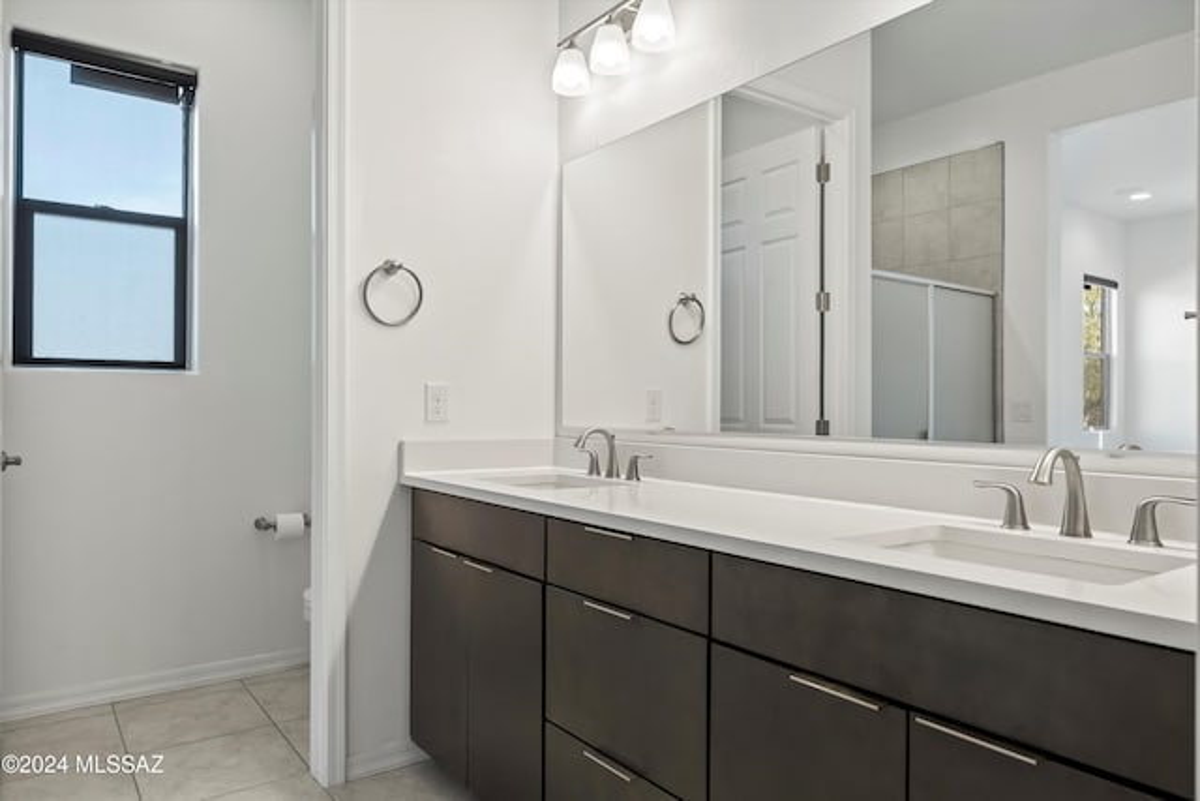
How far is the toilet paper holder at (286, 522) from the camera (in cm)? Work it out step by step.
Endpoints: (253, 523), (311, 521)
True size: about 21.8 cm
Apparent size = sqrt((311 - 253)^2 + (523 - 521)^2) = 58 px
Focal length: about 830 px
Depth = focal length * true size / apparent size = 830 * 21.8 / 58 = 312.0 cm
